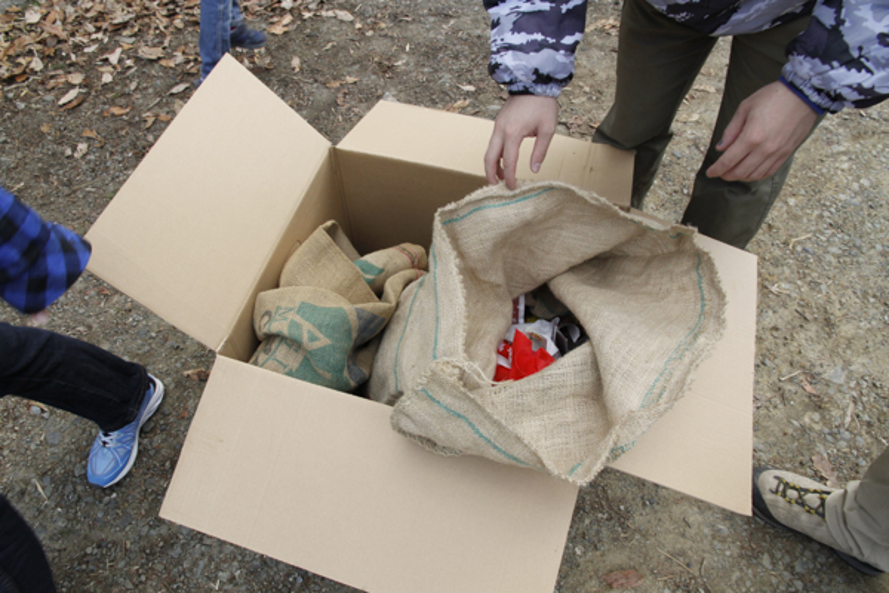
Measured across, the blue sneaker at (122, 442) comes to 0.08 meters.
The z-distance from the camera to the blue sneaker at (122, 442) is 1.25 meters.
